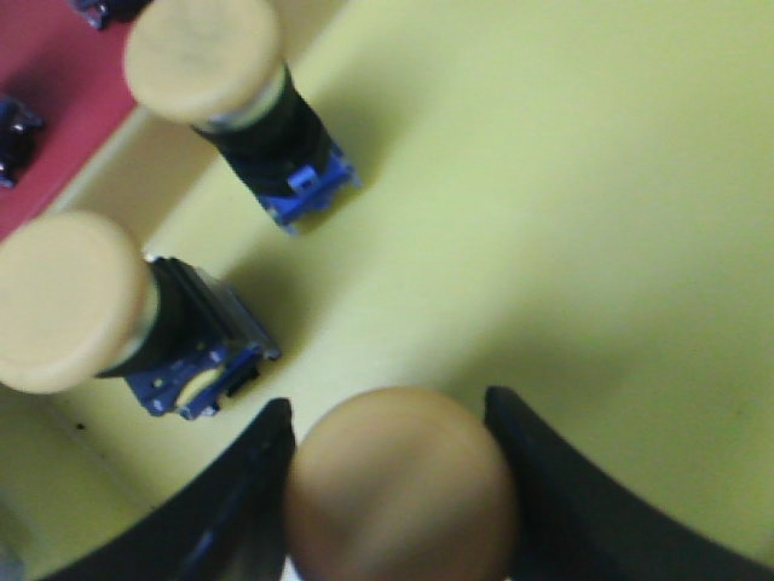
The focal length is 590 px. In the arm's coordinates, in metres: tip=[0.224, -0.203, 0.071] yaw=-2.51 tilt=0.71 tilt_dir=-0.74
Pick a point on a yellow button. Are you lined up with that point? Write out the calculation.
Yellow button: at (405, 477)
Going straight down, the gripper lands at: (398, 440)
Error right in the picture ≈ 0.005 m
Error up in the picture ≈ -0.008 m
Picture right, in the arm's axes = (cos(yaw), sin(yaw)) = (cos(-2.51), sin(-2.51)) = (-0.807, -0.590)
Picture up, in the arm's axes = (-sin(yaw), cos(yaw)) = (0.590, -0.807)
Move = error right × picture right + error up × picture up = 0.005 × (-0.807, -0.590) + (-0.008) × (0.590, -0.807) = (-0.009, 0.004) m
Target = tip + move = (0.224, -0.203) + (-0.009, 0.004) = (0.215, -0.199) m
Distance to move = √((-0.009)² + 0.004²) = 0.010 m
Lined up (within 0.02 m)? 0.010 < 0.02, so yes
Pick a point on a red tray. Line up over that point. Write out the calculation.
Red tray: at (55, 80)
Going straight down, the gripper lands at: (398, 440)
Error right in the picture ≈ -0.142 m
Error up in the picture ≈ 0.143 m
Picture right, in the arm's axes = (cos(yaw), sin(yaw)) = (cos(-2.51), sin(-2.51)) = (-0.807, -0.590)
Picture up, in the arm's axes = (-sin(yaw), cos(yaw)) = (0.590, -0.807)
Move = error right × picture right + error up × picture up = -0.142 × (-0.807, -0.590) + 0.143 × (0.590, -0.807) = (0.199, -0.032) m
Target = tip + move = (0.224, -0.203) + (0.199, -0.032) = (0.423, -0.235) m
Distance to move = √(0.199² + (-0.032)²) = 0.202 m
Already lined up (within 0.02 m)? 0.202 ≥ 0.02, so no
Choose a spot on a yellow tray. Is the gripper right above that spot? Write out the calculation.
Yellow tray: at (556, 205)
Going straight down, the gripper lands at: (398, 440)
Error right in the picture ≈ 0.042 m
Error up in the picture ≈ 0.072 m
Picture right, in the arm's axes = (cos(yaw), sin(yaw)) = (cos(-2.51), sin(-2.51)) = (-0.807, -0.590)
Picture up, in the arm's axes = (-sin(yaw), cos(yaw)) = (0.590, -0.807)
Move = error right × picture right + error up × picture up = 0.042 × (-0.807, -0.590) + 0.072 × (0.590, -0.807) = (0.009, -0.083) m
Target = tip + move = (0.224, -0.203) + (0.009, -0.083) = (0.233, -0.286) m
Distance to move = √(0.009² + (-0.083)²) = 0.083 m
Lined up (within 0.02 m)? 0.083 ≥ 0.02, so no
